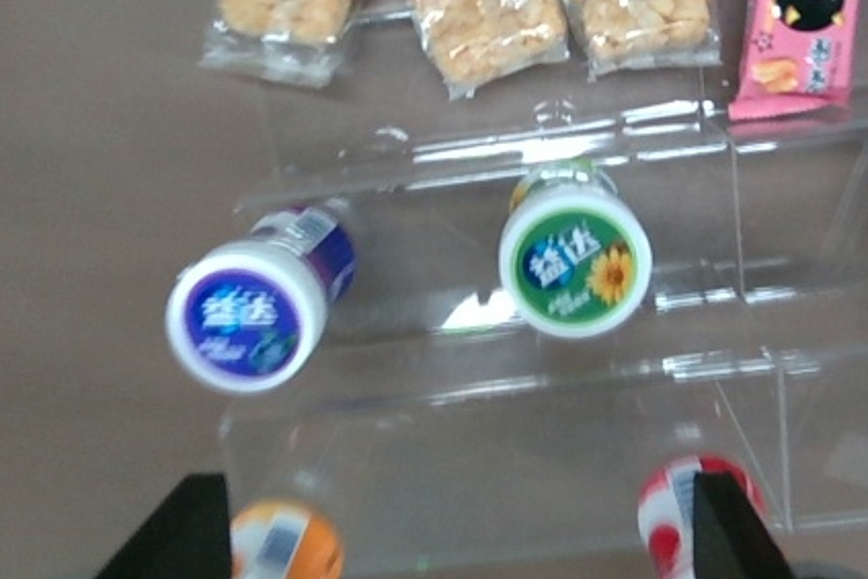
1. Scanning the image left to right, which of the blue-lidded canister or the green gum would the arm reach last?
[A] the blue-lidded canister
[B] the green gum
B
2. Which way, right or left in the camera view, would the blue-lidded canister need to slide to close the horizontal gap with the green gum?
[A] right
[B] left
A
